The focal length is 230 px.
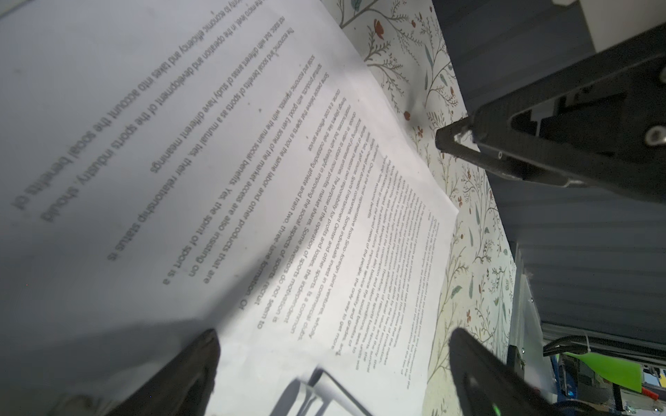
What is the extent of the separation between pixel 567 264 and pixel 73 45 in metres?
0.732

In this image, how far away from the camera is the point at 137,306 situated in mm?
83

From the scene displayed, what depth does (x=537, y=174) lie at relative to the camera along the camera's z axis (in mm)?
184

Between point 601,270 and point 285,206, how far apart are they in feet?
2.171

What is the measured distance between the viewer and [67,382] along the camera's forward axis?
7.1cm

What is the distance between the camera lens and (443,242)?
26.0cm

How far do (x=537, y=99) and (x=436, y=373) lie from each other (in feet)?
0.739

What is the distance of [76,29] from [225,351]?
4.87 inches

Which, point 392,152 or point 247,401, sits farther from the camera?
point 392,152

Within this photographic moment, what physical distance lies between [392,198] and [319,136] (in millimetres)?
84

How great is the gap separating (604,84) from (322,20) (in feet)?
0.549

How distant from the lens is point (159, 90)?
0.309 feet

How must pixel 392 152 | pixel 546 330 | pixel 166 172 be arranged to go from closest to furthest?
1. pixel 166 172
2. pixel 392 152
3. pixel 546 330

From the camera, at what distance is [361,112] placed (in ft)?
0.594

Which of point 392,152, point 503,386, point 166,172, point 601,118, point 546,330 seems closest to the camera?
point 503,386

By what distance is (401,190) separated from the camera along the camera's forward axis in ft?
0.694

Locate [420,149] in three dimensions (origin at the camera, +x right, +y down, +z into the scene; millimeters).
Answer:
(92, -57, 245)

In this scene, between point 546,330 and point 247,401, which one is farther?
point 546,330

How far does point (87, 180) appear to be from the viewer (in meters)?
0.078

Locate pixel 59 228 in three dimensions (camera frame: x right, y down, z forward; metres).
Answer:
(-0.085, 0.006, 0.073)

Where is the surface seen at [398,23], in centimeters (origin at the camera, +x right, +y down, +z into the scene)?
(6.6, -17.4, 23.7)

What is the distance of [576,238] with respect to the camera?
0.453 m
